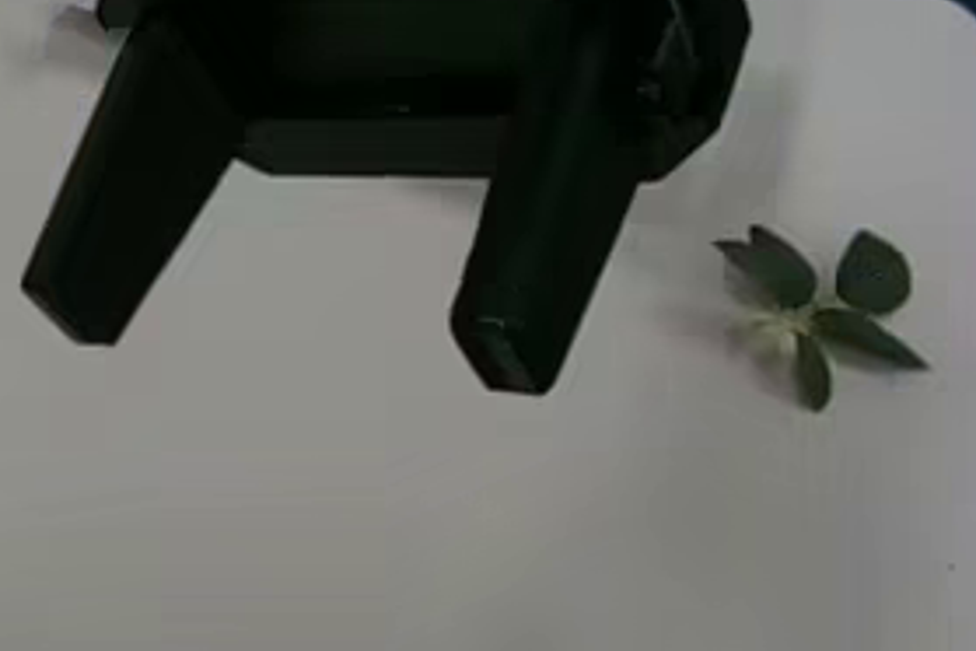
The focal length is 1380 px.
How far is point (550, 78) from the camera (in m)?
0.212
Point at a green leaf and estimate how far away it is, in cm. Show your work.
Location: (869, 274)
Opposite edges: (843, 260), (908, 293)
Size in pixels = √((908 − 843)² + (293 − 260)²) = 73 px
Real size ≈ 3.7 cm
Depth = focal length × real size / size in pixels = 1380 × 3.7 / 73 = 69.9 cm
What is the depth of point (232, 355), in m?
0.579
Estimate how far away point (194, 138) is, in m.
0.264
